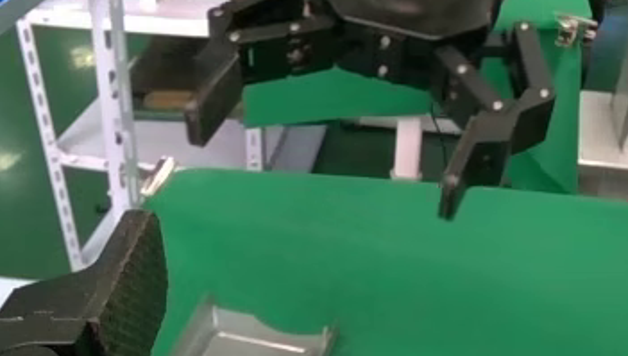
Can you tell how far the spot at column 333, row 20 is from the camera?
32.5 centimeters.
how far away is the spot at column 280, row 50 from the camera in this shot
It's roughly 32.7 centimeters from the lens.
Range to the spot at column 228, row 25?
Approximately 32.7 centimeters.
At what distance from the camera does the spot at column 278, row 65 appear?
It's roughly 33.2 centimeters from the lens.
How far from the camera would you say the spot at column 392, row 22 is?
Close to 31.4 centimeters.
